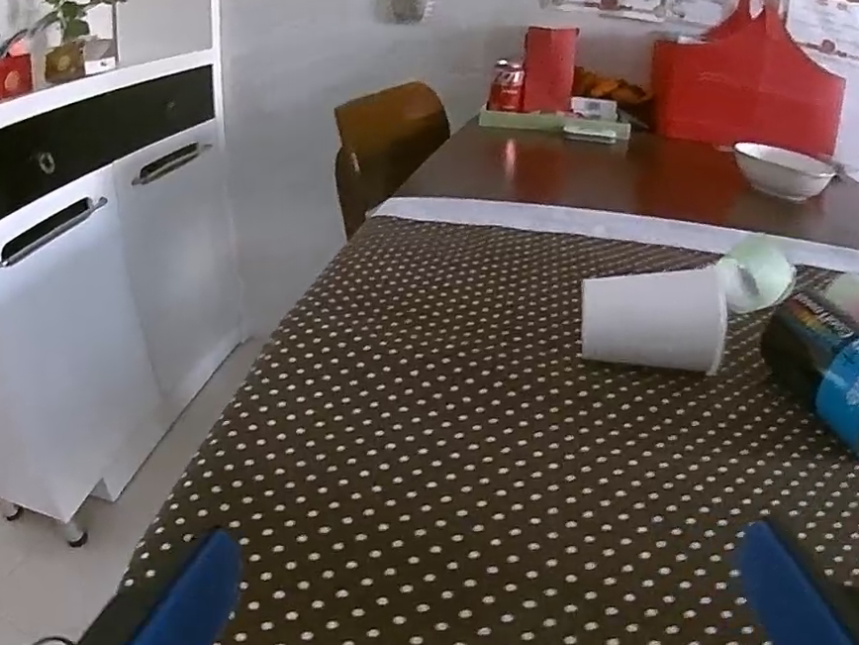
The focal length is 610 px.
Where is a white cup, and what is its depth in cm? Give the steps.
Location: (666, 318)
Endpoints: (583, 317), (727, 320)
Size in the image = √((727 − 583)² + (320 − 317)²) = 144 px
Real size ≈ 9.1 cm
Distance from the camera = focal length × real size ÷ size in the image = 610 × 9.1 ÷ 144 = 38.5 cm
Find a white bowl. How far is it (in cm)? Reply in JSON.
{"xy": [787, 174], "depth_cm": 81.8}
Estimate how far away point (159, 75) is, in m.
1.14
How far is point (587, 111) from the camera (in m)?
1.23
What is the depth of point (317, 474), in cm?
30.2
